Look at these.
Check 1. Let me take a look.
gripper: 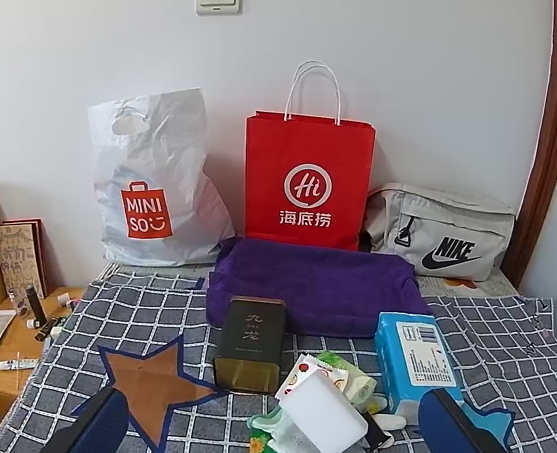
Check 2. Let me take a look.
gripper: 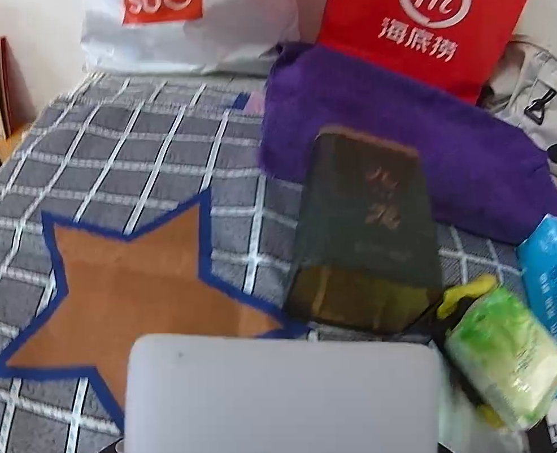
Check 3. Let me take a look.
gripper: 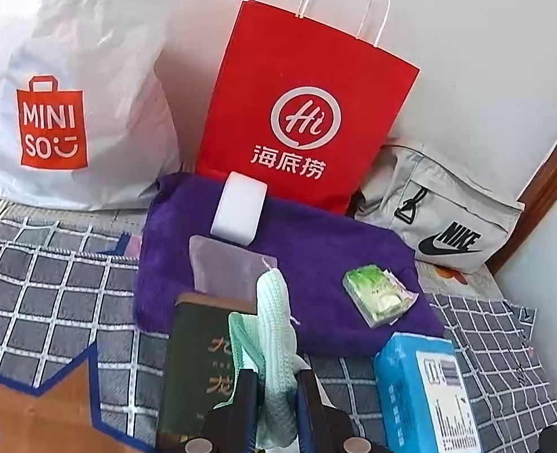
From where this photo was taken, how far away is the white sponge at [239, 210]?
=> It's about 416 mm away.
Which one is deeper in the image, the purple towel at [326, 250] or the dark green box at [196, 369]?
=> The purple towel is the more distant one.
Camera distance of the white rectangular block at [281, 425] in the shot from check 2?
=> About 49 mm from the camera.
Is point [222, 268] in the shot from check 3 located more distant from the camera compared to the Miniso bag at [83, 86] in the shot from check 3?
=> yes
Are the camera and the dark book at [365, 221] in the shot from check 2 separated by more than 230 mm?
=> no
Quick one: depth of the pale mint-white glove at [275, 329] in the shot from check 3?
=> The camera is 118 mm from the pale mint-white glove at [275, 329] in the shot from check 3.
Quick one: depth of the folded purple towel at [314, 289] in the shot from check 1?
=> Approximately 601 mm.
